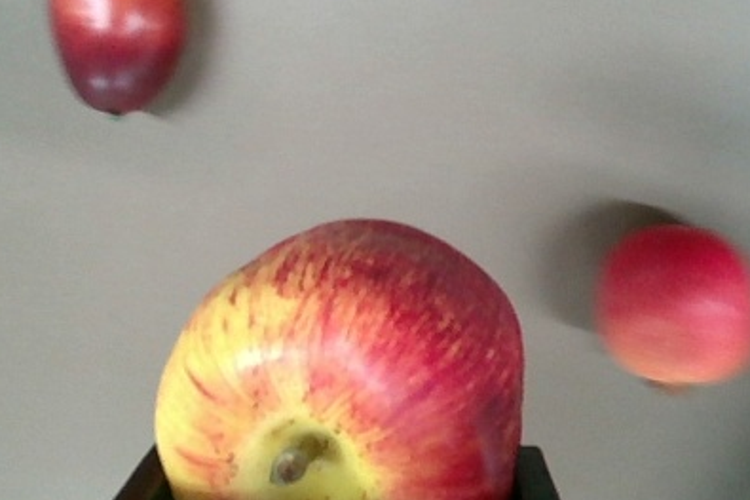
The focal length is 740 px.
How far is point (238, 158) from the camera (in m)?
0.419
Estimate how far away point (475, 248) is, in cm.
41.3
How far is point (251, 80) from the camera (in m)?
0.404
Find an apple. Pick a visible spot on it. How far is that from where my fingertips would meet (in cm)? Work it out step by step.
Where the fingertips would meet: at (345, 499), depth ≈ 16.4 cm
Apple: at (337, 413), depth ≈ 12.0 cm
Forward = object depth - fingertip depth = 12.0 - 16.4 = -4.4 cm
Right of the fingertips ≈ 0.1 cm
Down from the fingertips ≈ -3.1 cm
Straight-line distance = √(forward² + right² + down²) = √((-4.4)² + 0.1² + (-3.1)²) = 5.4 cm
